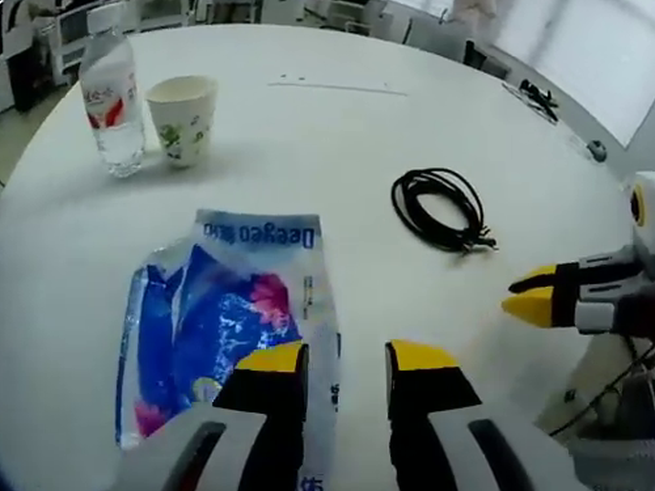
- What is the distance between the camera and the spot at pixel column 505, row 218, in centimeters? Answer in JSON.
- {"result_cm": 32}
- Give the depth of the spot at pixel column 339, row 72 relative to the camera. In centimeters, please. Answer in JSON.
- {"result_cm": 51}
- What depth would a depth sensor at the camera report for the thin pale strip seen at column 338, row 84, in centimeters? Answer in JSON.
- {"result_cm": 46}
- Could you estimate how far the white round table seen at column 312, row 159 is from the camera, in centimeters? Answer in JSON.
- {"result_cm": 30}
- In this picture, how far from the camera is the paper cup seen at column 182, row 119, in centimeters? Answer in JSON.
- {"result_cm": 21}
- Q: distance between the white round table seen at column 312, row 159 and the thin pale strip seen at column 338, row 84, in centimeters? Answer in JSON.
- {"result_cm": 26}
